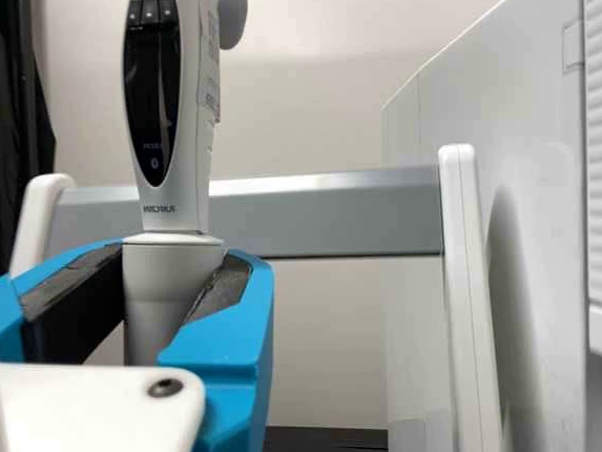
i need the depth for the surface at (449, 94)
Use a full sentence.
The surface at (449, 94) lies at roughly 13.1 inches from the camera.

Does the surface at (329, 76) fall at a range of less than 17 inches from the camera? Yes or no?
no

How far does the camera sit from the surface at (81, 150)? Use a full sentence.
From the lens, the surface at (81, 150) is about 39.2 inches away.

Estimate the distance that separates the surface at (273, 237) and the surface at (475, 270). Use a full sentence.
The vector from the surface at (273, 237) to the surface at (475, 270) has a length of 4.3 inches.

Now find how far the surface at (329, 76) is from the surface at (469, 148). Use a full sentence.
Measured in 3D, the distance from the surface at (469, 148) to the surface at (329, 76) is 25.7 inches.

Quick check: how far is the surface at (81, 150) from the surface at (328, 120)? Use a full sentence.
The direct distance between the surface at (81, 150) and the surface at (328, 120) works out to 21.2 inches.

